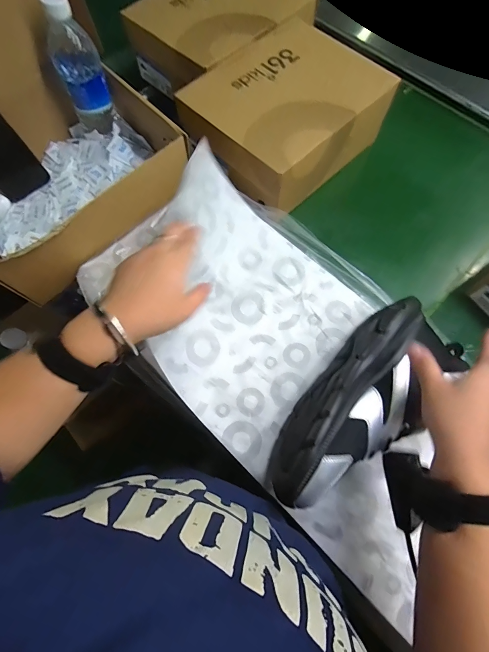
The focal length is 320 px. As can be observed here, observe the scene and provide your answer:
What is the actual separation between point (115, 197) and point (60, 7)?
0.224 metres

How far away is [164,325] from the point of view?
0.295m

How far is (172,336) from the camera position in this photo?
38.4 centimetres

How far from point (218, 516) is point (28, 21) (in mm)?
631

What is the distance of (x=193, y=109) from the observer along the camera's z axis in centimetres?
48.3

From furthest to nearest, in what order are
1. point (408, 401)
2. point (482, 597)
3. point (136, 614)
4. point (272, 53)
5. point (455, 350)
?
point (272, 53), point (455, 350), point (408, 401), point (482, 597), point (136, 614)

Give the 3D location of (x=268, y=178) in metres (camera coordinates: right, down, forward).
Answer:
(0.037, -0.223, 0.480)

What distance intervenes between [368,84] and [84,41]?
1.369 feet

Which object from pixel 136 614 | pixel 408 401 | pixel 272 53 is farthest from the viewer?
pixel 272 53

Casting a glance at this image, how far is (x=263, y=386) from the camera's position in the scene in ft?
1.363

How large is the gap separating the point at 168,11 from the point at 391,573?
0.895 m

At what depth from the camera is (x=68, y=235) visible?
16.25 inches

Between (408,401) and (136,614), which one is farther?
(408,401)

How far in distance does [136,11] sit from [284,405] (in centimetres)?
71.4

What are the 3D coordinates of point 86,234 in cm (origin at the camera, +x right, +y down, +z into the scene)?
(-21.6, -12.5, 43.4)

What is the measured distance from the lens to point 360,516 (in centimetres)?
36.4

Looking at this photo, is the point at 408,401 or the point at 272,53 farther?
the point at 272,53

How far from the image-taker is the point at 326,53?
52.0 cm

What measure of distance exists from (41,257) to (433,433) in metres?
0.483

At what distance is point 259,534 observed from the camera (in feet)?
0.717

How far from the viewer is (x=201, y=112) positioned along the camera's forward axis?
18.89 inches

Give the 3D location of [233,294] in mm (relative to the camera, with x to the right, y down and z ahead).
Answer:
(-16, -44, 443)

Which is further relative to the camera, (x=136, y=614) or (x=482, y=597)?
(x=482, y=597)
